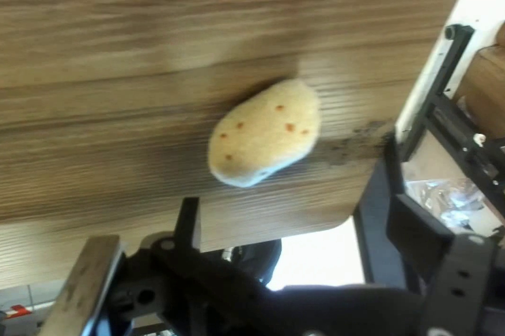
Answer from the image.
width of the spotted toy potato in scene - 1.4 in.
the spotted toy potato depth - 6.2 in.
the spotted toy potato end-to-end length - 2.4 in.
